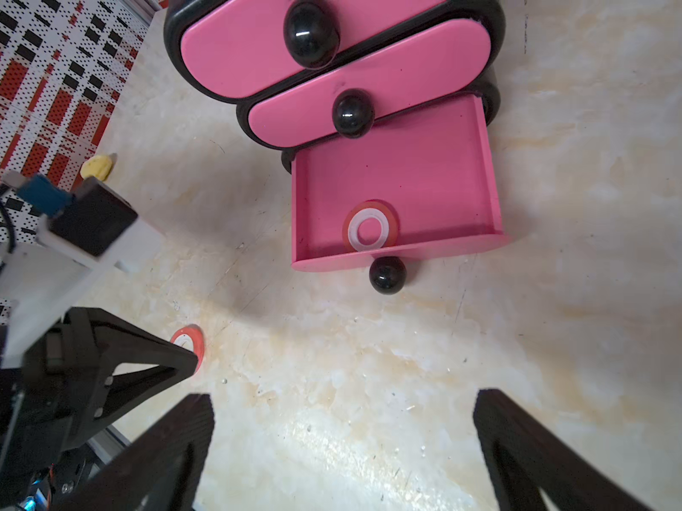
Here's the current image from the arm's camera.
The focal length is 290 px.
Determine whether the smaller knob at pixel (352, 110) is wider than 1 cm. yes
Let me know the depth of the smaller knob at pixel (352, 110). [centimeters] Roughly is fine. Looks like 20 cm.
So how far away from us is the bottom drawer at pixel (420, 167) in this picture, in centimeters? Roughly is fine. It's 27 cm away.
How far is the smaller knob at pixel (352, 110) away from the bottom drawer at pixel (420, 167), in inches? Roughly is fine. Around 4 in.
